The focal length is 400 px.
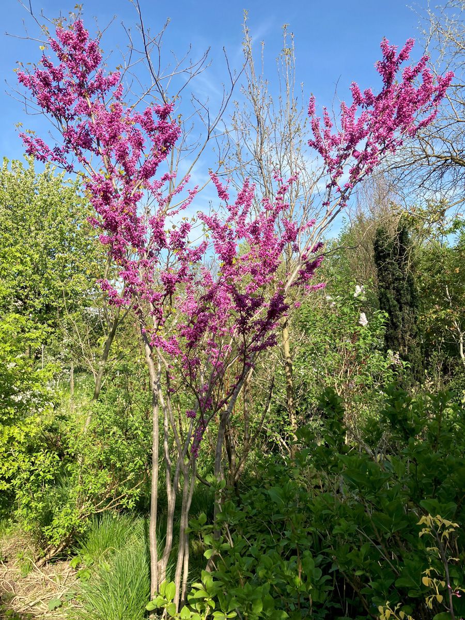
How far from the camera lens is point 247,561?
184 cm

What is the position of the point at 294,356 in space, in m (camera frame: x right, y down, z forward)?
(1.04, 0.79, 6.73)

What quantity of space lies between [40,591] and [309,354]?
456 cm

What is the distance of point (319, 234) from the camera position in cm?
310

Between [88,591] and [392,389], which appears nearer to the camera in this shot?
[392,389]

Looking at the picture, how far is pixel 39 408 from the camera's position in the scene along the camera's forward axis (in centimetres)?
500

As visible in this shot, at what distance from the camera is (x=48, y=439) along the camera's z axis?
18.1 feet

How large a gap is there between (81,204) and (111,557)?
11843mm

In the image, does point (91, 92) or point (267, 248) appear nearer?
point (267, 248)

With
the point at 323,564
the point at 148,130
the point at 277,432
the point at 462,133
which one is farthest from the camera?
the point at 462,133

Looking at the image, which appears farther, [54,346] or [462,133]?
[54,346]

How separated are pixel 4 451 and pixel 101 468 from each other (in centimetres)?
103

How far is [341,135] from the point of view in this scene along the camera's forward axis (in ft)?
11.0

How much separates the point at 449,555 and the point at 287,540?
2.36ft

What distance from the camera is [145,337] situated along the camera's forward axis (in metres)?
2.79

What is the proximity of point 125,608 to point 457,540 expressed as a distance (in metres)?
2.43

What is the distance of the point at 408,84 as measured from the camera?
11.0ft

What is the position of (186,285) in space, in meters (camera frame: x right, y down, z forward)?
(-0.40, -0.21, 3.43)

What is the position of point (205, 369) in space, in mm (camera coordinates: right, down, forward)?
(-224, 499, 3359)

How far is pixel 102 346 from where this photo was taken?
25.6 feet

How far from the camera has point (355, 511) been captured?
176 centimetres

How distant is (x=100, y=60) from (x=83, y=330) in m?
6.85

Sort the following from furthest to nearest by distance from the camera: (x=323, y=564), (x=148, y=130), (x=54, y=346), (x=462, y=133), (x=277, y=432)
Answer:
(x=54, y=346) > (x=462, y=133) > (x=277, y=432) > (x=148, y=130) > (x=323, y=564)
